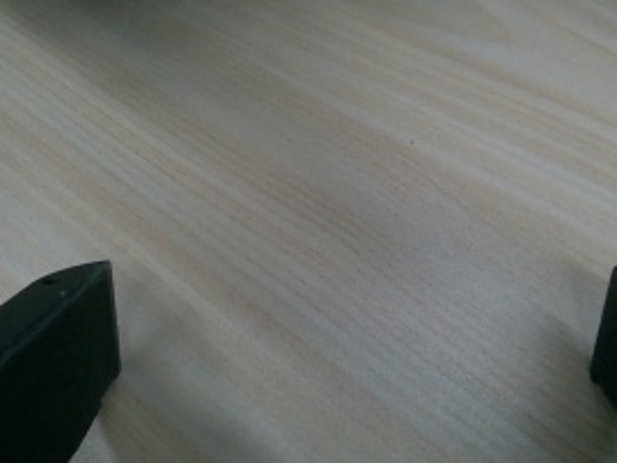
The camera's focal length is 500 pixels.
Question: From where the camera stands, is pixel (267, 349) or pixel (191, 28) closer?
Answer: pixel (267, 349)

Question: From where the camera stands, is pixel (425, 8) or pixel (138, 216) closer?
Answer: pixel (138, 216)

Question: I'd like the distance from the camera to pixel (537, 244). Give it in cm. Just the number.
Answer: 11.0

Question: Given 7 cm, is pixel (501, 273) nearer the camera than that? True or false?
Answer: False.

